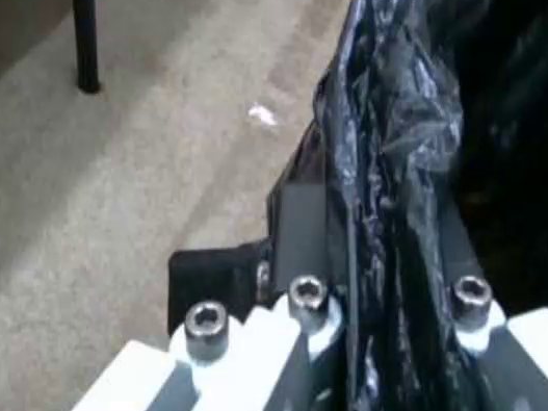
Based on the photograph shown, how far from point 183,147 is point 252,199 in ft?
0.34

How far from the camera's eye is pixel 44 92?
646 millimetres

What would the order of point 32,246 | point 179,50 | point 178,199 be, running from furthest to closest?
point 179,50
point 178,199
point 32,246

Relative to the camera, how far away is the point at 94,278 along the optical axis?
51.1 centimetres

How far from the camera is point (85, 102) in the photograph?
0.65 metres

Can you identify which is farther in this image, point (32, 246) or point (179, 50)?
point (179, 50)

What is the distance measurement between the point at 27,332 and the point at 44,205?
0.390ft

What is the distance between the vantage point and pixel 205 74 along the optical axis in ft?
2.40

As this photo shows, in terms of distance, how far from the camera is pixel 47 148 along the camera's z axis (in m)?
0.59

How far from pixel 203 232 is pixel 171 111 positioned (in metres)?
0.16

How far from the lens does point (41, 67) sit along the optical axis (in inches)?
26.36

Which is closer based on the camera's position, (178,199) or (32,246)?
(32,246)

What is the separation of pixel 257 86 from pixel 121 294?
1.071 feet

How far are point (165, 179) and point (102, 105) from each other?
126mm

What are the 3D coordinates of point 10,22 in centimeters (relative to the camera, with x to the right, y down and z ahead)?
(-35.9, -18.9, 71.0)

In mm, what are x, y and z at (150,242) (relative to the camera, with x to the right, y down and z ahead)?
(-129, 29, 547)

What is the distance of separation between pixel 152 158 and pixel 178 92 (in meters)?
0.11

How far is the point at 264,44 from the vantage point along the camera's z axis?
80.6 centimetres

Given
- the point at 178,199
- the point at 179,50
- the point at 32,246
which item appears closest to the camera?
the point at 32,246

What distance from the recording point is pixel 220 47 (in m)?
0.77

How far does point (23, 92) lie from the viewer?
0.64 meters

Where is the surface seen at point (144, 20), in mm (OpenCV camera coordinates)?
(-197, -212, 778)
